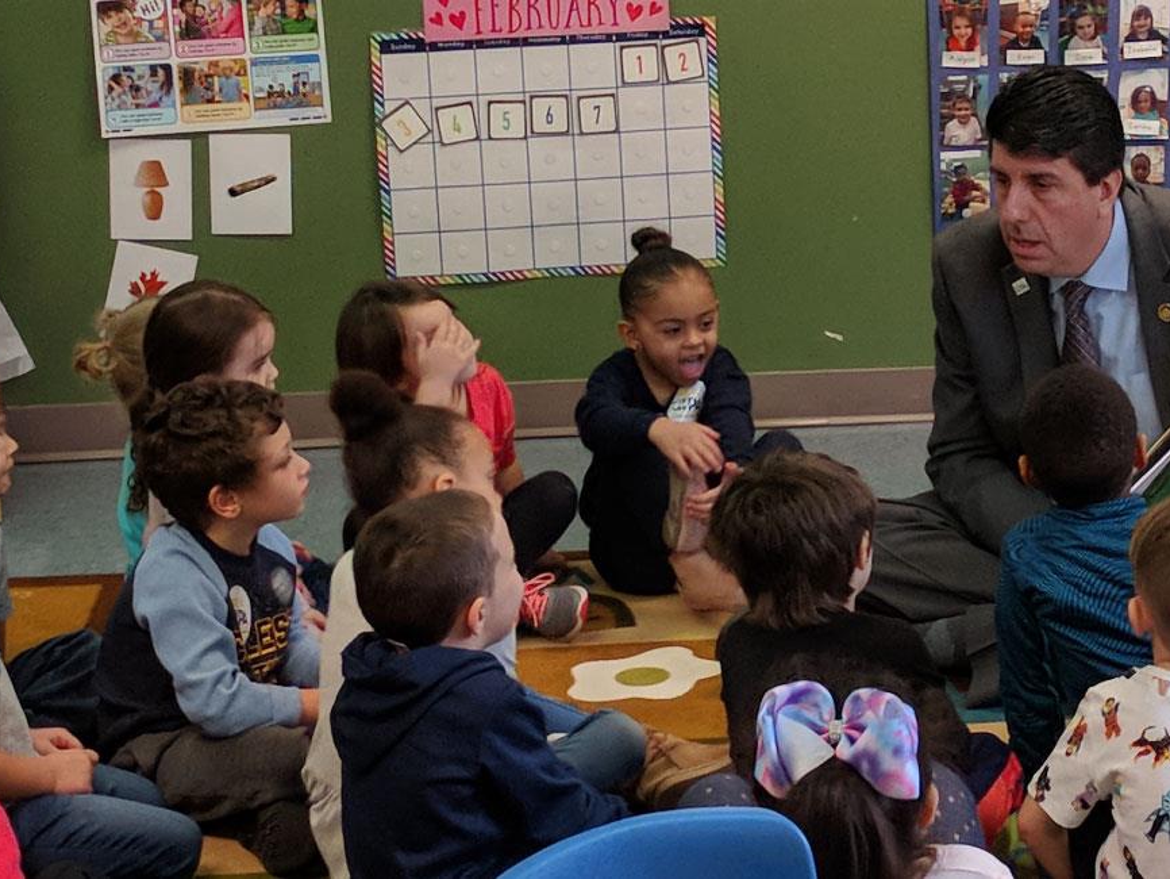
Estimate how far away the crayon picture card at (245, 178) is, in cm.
445.7
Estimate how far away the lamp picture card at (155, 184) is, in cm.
446.1
